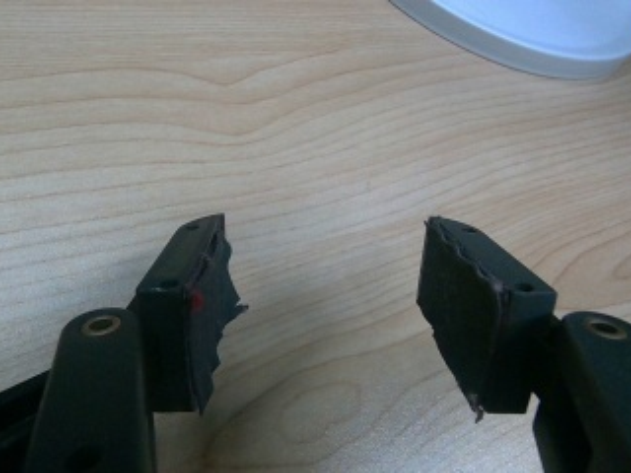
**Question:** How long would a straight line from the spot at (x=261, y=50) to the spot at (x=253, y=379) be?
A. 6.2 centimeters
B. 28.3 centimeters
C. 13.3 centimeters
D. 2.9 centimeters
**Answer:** C.

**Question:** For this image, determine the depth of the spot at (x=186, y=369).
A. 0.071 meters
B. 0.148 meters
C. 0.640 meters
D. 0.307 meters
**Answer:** A.

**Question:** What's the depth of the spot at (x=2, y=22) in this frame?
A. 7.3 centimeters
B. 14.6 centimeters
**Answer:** B.

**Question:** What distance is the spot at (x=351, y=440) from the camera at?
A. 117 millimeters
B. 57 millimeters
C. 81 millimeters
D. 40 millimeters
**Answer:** A.

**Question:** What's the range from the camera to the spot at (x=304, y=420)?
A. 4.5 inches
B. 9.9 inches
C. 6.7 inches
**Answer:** A.

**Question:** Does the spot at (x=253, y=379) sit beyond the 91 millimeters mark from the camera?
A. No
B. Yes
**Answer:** B.

